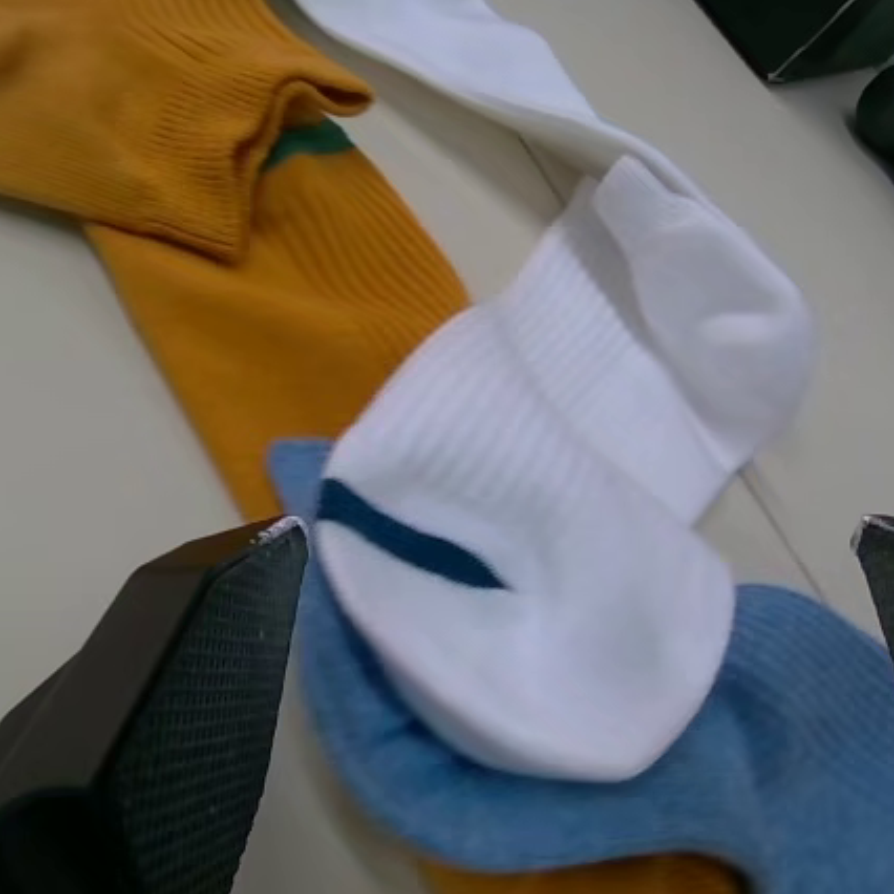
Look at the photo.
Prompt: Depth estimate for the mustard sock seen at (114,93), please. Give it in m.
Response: 0.160

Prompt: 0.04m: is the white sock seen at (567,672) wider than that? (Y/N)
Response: Y

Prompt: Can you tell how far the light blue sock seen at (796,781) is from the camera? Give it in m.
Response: 0.163

